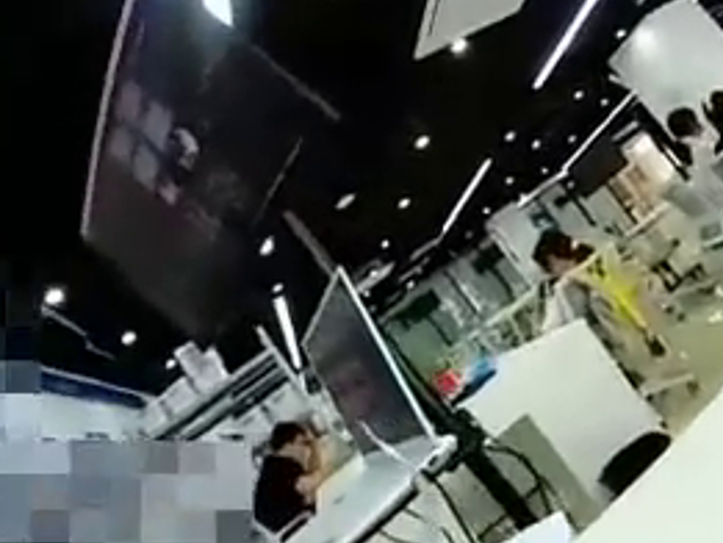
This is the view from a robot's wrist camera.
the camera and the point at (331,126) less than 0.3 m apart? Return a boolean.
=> false
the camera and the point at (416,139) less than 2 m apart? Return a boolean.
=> false
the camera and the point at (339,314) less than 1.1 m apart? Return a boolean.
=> true
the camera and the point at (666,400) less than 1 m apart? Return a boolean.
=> false
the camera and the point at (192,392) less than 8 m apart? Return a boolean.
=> true
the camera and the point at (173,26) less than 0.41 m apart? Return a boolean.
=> false
